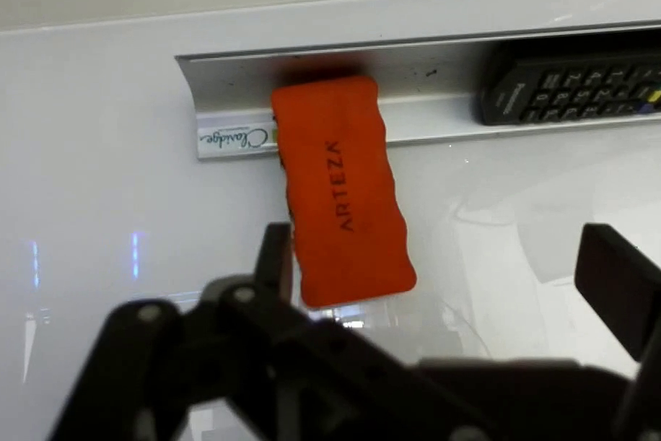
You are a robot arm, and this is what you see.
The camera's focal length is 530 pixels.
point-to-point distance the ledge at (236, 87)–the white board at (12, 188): 13 cm.
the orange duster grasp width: 5 cm.
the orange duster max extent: 11 cm.
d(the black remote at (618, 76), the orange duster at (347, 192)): 14 cm.
